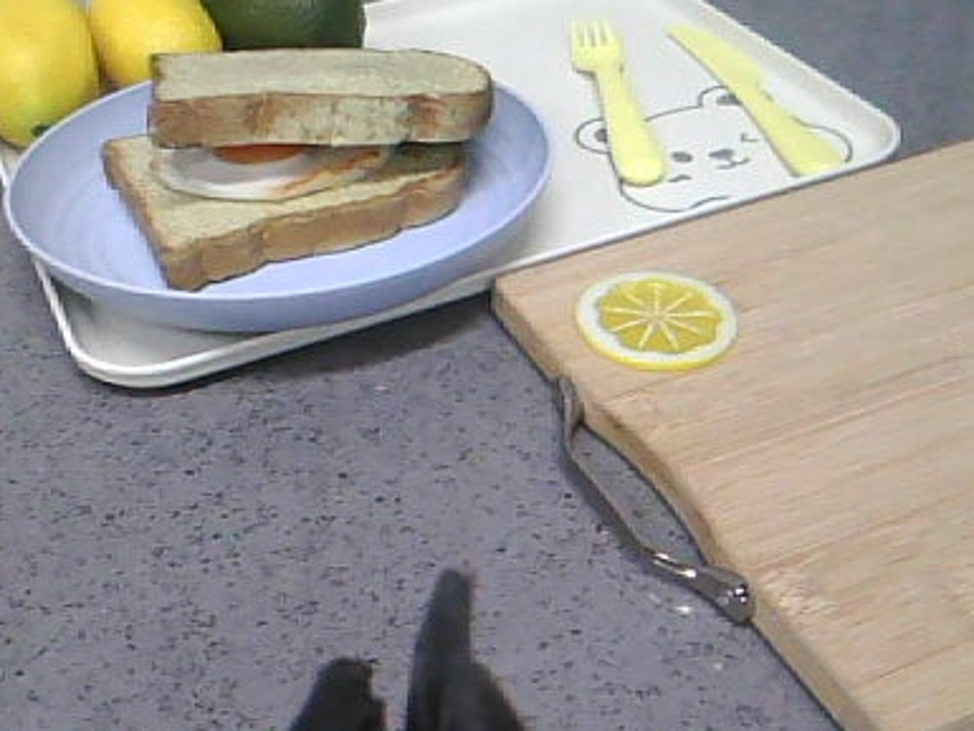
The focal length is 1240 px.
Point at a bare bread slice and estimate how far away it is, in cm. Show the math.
Pixel: (304, 94)
Edges: (152, 98), (491, 93)
Size in pixels = √((491 - 152)² + (98 - 93)²) = 339 px
Actual size ≈ 13.4 cm
Depth = focal length × actual size / size in pixels = 1240 × 13.4 / 339 = 49.0 cm
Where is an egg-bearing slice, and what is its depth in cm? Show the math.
Pixel: (198, 170)
Edges: (160, 175), (373, 171)
Size in pixels = √((373 - 160)² + (175 - 171)²) = 213 px
Actual size ≈ 8.7 cm
Depth = focal length × actual size / size in pixels = 1240 × 8.7 / 213 = 50.6 cm
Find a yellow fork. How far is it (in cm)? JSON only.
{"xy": [598, 49], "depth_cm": 64.6}
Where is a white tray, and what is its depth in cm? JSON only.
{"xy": [502, 18], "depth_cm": 69.5}
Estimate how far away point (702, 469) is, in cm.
39.9
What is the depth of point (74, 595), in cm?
39.3
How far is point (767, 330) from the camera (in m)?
0.452
